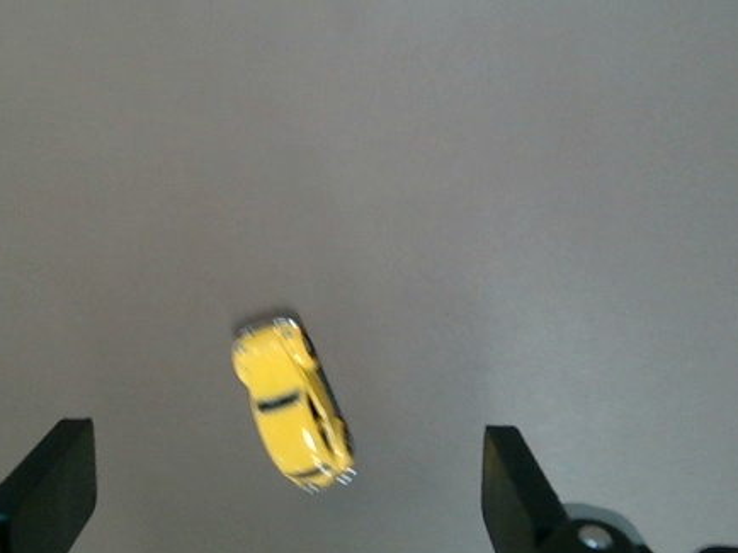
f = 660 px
### I want to know the distance between the gripper fingertips and the yellow beetle car at [298, 417].
23.3 cm

